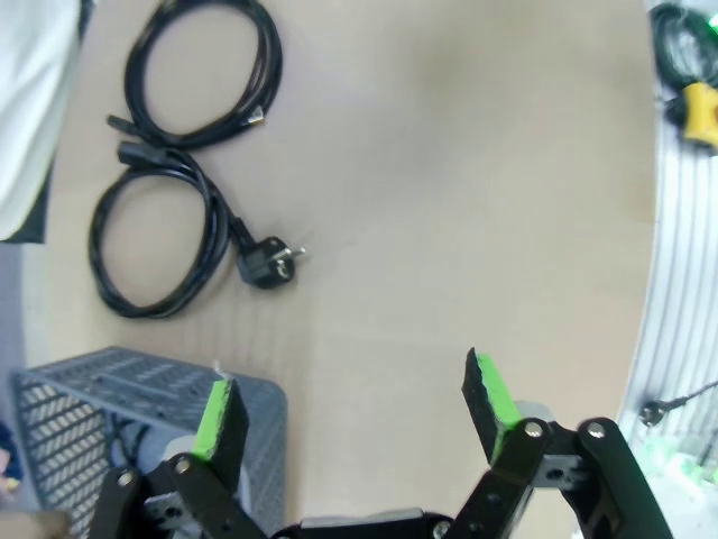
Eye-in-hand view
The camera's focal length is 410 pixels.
(1) How far does point x=135, y=33 sit from point x=457, y=240, in centimeters? Format: JSON
Solution: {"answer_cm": 38.1}
(2) At what distance from the camera does point x=185, y=75 appear, in centimeters? Format: JSON
Solution: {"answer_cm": 32.0}
(3) So which is further, point x=506, y=489 or point x=290, y=127? Format: JSON
Solution: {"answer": "point x=290, y=127"}
(4) camera to point x=649, y=186 distance pls
Report lengths in centimeters. Format: JSON
Solution: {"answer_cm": 28.7}
(5) Point x=135, y=33 — depth, in centimeters? Format: JSON
Solution: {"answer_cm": 32.3}
(6) Find the depth of point x=457, y=240. Report lengths in centimeters. Format: JSON
Solution: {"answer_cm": 30.9}
(7) Give me the depth of point x=340, y=234. Report lengths in centimeters. Format: JSON
Solution: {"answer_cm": 31.7}
